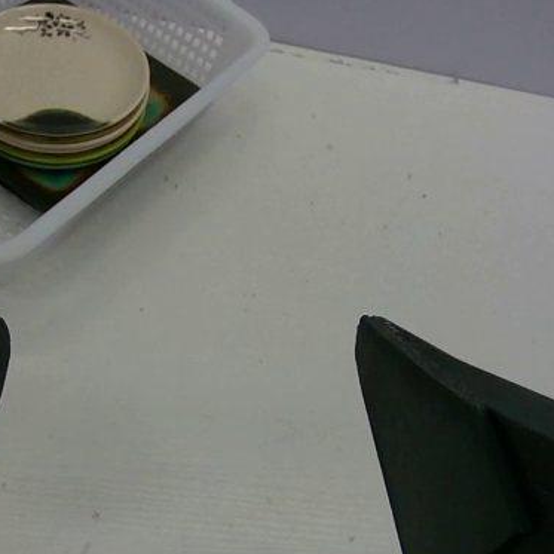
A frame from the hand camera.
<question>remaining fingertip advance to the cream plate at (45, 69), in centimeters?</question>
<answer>about 33.9 cm</answer>
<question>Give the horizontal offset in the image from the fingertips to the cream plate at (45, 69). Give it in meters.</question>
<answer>left 0.122 m</answer>
